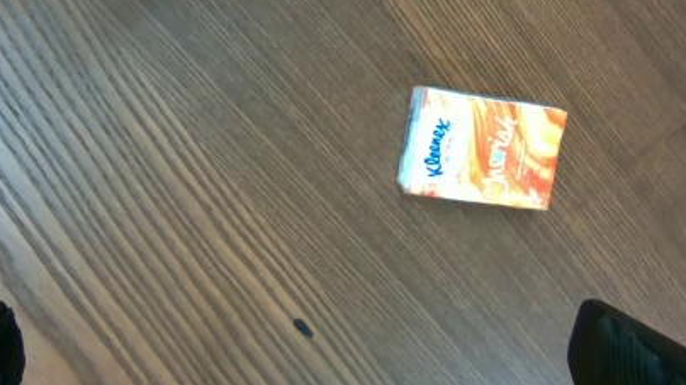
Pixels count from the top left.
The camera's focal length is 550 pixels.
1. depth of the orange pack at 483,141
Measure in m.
approx. 0.266m
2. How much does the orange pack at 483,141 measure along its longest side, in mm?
approx. 74mm
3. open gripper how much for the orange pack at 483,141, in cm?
approx. 5.0cm
